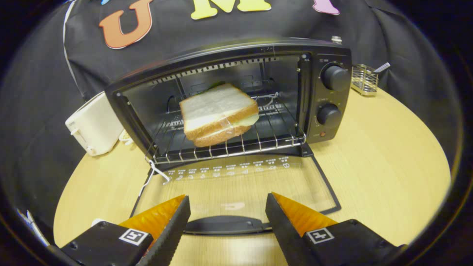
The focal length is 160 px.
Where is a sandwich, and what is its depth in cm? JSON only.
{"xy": [219, 111], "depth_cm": 20.5}
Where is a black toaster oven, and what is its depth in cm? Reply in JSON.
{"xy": [290, 71], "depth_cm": 18.8}
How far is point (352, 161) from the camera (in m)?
0.21
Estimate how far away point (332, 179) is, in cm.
19.4
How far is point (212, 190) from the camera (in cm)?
22.6
